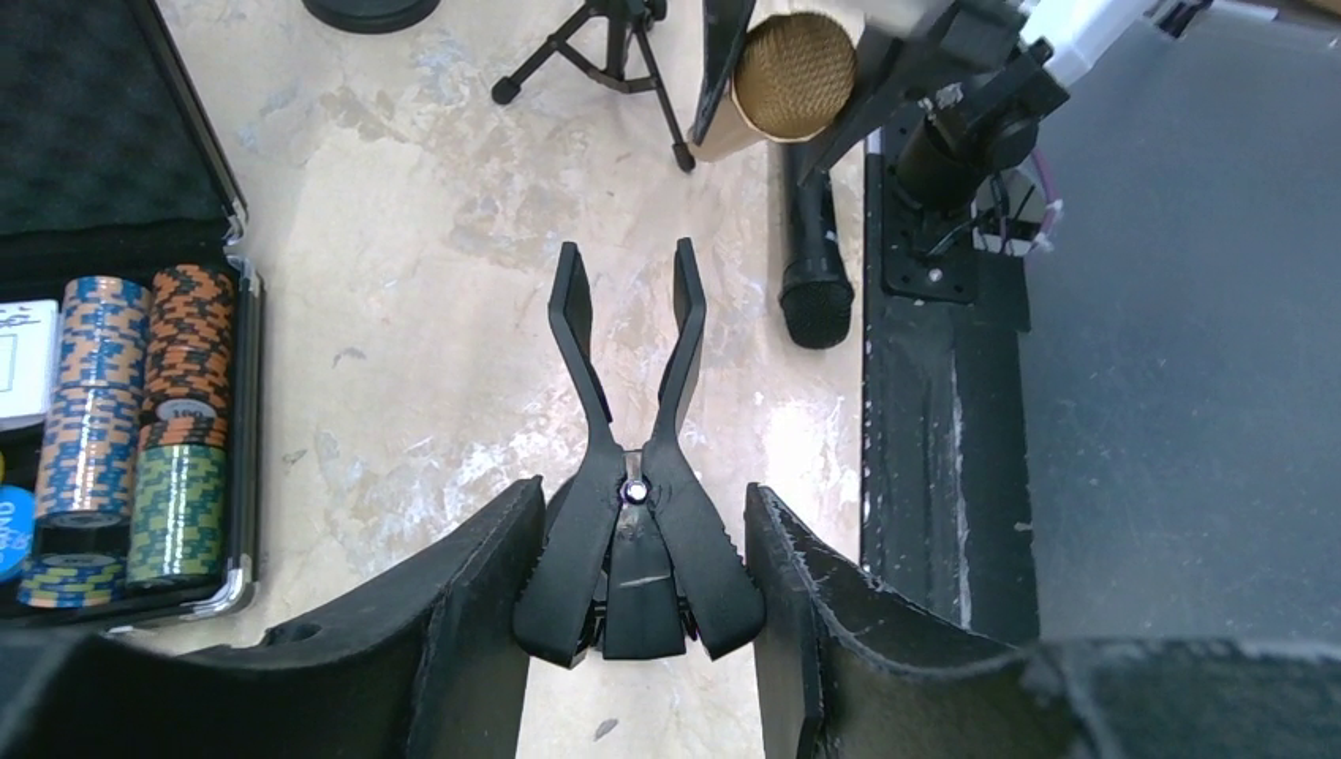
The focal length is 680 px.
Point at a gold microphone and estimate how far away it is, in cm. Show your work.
Position in the image: (794, 78)
Edges: (733, 72), (830, 121)
Apparent span = √((830 - 733)² + (121 - 72)²) = 109 px
True span ≈ 4.3 cm
Depth = focal length × true span / apparent span = 680 × 4.3 / 109 = 26.8 cm
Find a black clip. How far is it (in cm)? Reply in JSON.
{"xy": [639, 584], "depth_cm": 11.7}
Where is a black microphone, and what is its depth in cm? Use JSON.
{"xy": [816, 293], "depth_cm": 44.0}
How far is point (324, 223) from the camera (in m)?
0.459
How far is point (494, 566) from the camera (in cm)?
10.1
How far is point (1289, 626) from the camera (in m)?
0.432
